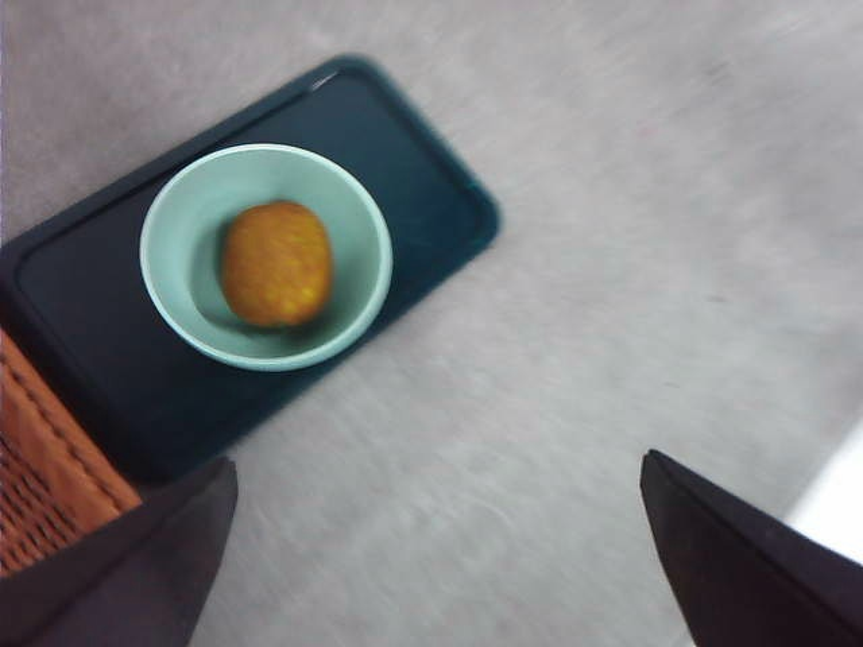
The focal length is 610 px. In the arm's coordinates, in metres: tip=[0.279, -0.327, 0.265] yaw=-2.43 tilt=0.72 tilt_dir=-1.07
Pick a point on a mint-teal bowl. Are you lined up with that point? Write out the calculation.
Mint-teal bowl: pixel (358, 223)
Where the gripper would land if lowered vertically: (369, 520)
Offset right in the picture ≈ -0.015 m
Offset up in the picture ≈ 0.157 m
Picture right, in the arm's axes = (cos(yaw), sin(yaw)) = (cos(-2.43), sin(-2.43)) = (-0.757, -0.653)
Picture up, in the arm's axes = (-sin(yaw), cos(yaw)) = (0.653, -0.757)
Move = offset right * picture right + offset up * picture up = -0.015 * (-0.757, -0.653) + 0.157 * (0.653, -0.757) = (0.114, -0.109) m
Goal = tip + move = (0.279, -0.327) + (0.114, -0.109) = (0.393, -0.436) m
Length of the move = sqrt(0.114^2 + (-0.109)^2) = 0.158 m
Lined up (within 0.02 m)? 0.158 >= 0.02, so no
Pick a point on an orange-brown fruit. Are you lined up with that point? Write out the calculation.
Orange-brown fruit: pixel (277, 263)
Where the gripper would land if lowered vertically: (369, 520)
Offset right in the picture ≈ -0.057 m
Offset up in the picture ≈ 0.127 m
Picture right, in the arm's axes = (cos(yaw), sin(yaw)) = (cos(-2.43), sin(-2.43)) = (-0.757, -0.653)
Picture up, in the arm's axes = (-sin(yaw), cos(yaw)) = (0.653, -0.757)
Move = offset right * picture right + offset up * picture up = -0.057 * (-0.757, -0.653) + 0.127 * (0.653, -0.757) = (0.126, -0.059) m
Goal = tip + move = (0.279, -0.327) + (0.126, -0.059) = (0.405, -0.386) m
Length of the move = sqrt(0.126^2 + (-0.059)^2) = 0.139 m
Lined up (within 0.02 m)? 0.139 >= 0.02, so no
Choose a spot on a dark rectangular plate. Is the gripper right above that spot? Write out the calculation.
Dark rectangular plate: pixel (420, 189)
Where the gripper would land if lowered vertically: (369, 520)
Offset right in the picture ≈ 0.026 m
Offset up in the picture ≈ 0.209 m
Picture right, in the arm's axes = (cos(yaw), sin(yaw)) = (cos(-2.43), sin(-2.43)) = (-0.757, -0.653)
Picture up, in the arm's axes = (-sin(yaw), cos(yaw)) = (0.653, -0.757)
Move = offset right * picture right + offset up * picture up = 0.026 * (-0.757, -0.653) + 0.209 * (0.653, -0.757) = (0.117, -0.175) m
Goal = tip + move = (0.279, -0.327) + (0.117, -0.175) = (0.396, -0.502) m
Length of the move = sqrt(0.117^2 + (-0.175)^2) = 0.211 m
Lined up (within 0.02 m)? 0.211 >= 0.02, so no
